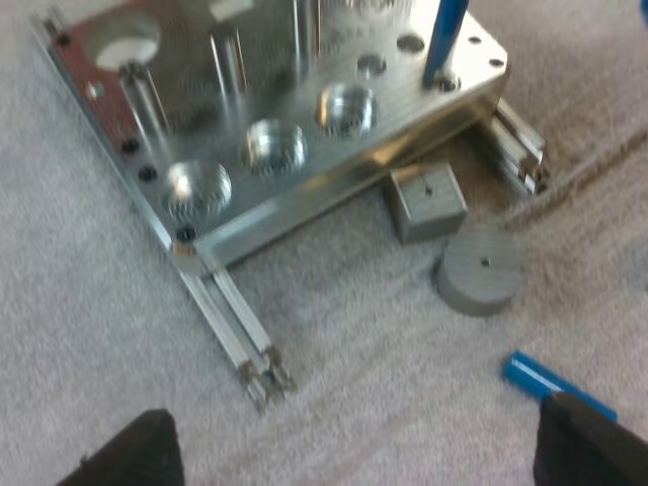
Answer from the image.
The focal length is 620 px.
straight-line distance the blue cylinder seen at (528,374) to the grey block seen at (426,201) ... 119 millimetres
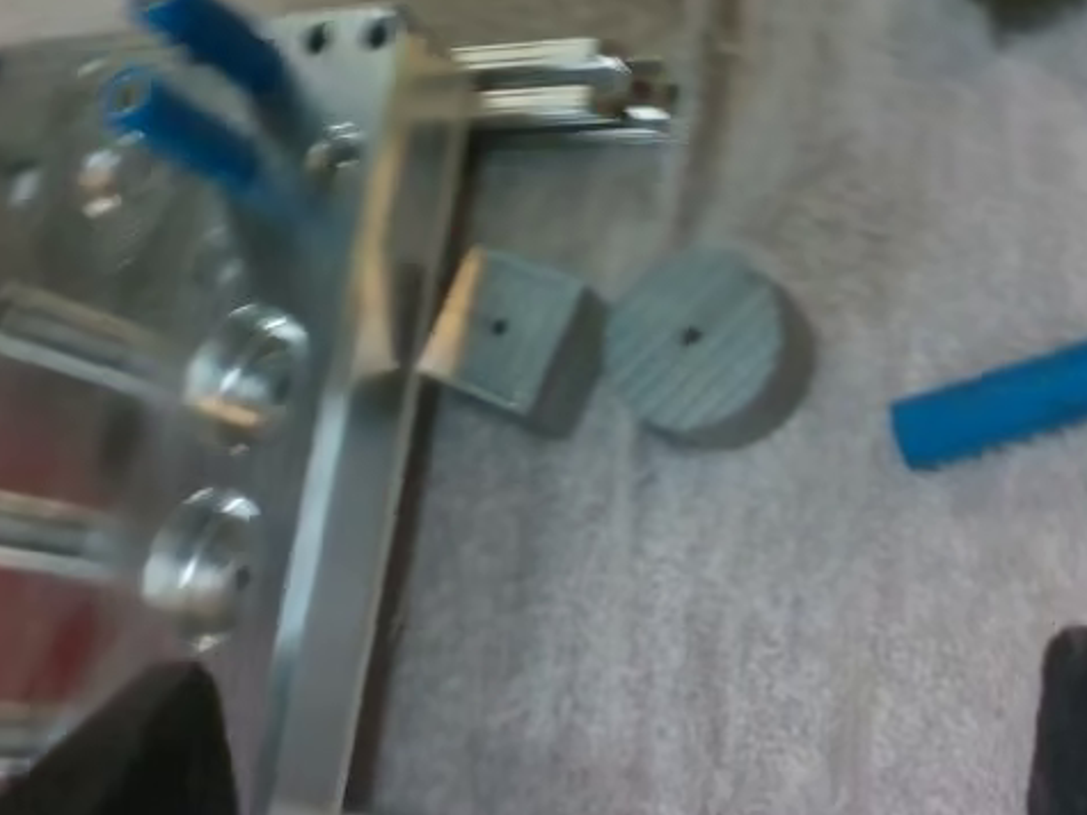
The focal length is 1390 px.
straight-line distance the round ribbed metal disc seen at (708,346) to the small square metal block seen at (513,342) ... 58 millimetres
